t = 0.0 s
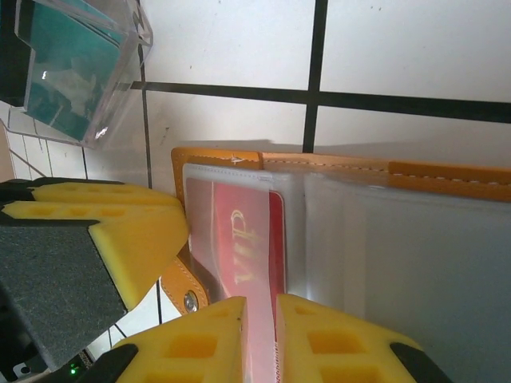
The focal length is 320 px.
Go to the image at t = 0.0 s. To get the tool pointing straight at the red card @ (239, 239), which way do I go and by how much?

To line the gripper up with the red card @ (239, 239), it should move 0.8cm left and 0.8cm up.

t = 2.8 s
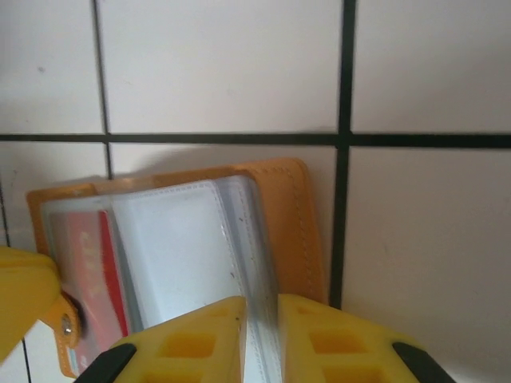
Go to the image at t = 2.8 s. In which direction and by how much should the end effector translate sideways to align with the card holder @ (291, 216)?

Taken left-right from the claw, the card holder @ (291, 216) is located 0.8cm right.

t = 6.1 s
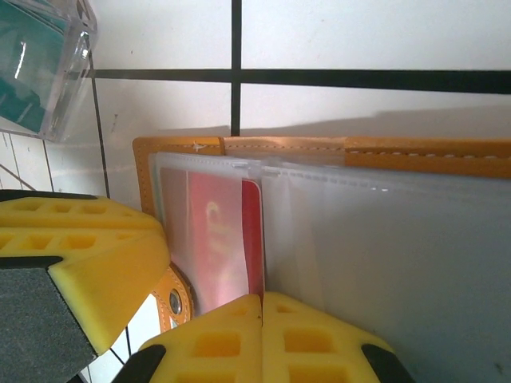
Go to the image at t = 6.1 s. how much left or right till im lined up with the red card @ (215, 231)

The left-right offset of the red card @ (215, 231) with respect to the end effector is 1.5cm left.

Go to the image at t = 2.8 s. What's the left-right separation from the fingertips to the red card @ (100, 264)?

The arm's lateral step to align the jaws with the red card @ (100, 264) is 6.5cm left.

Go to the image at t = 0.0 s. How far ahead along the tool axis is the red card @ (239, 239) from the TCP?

Ignoring sideways offset, the red card @ (239, 239) is ahead of the fingertips along the approach axis by 2.6cm.

